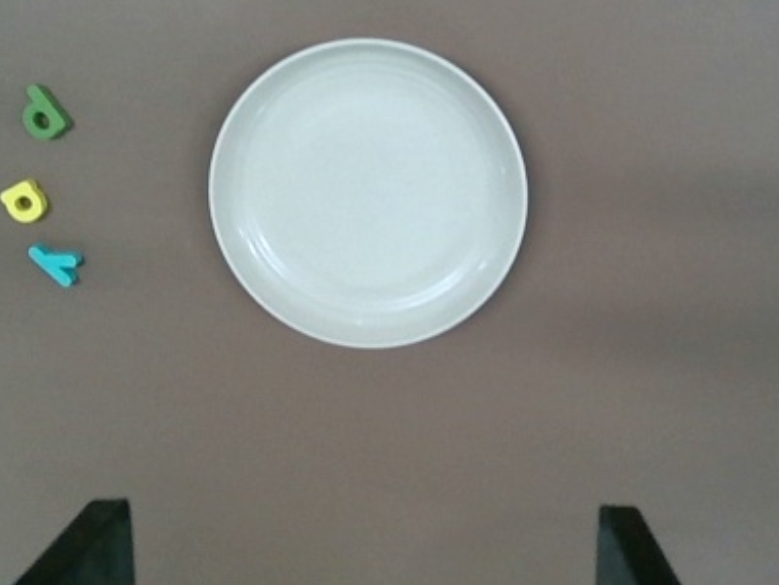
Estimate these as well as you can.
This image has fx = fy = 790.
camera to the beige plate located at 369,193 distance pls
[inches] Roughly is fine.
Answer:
The beige plate located at 369,193 is at a depth of 20 inches.
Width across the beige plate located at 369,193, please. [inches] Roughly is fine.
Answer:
The estimated width of the beige plate located at 369,193 is 8 inches.
